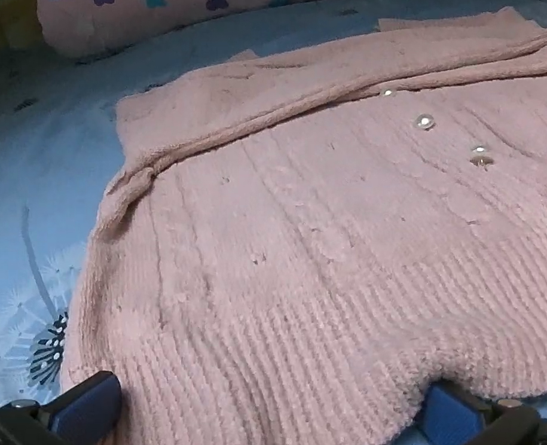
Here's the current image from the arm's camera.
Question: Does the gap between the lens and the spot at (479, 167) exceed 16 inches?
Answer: No.

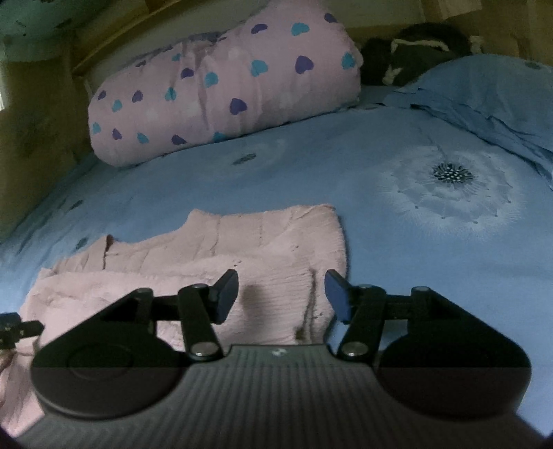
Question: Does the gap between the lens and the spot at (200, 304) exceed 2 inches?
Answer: Yes.

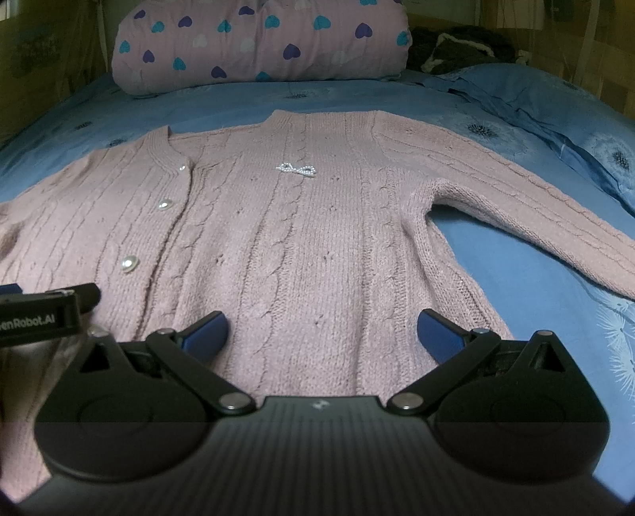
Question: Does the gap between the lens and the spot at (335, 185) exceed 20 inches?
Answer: No.

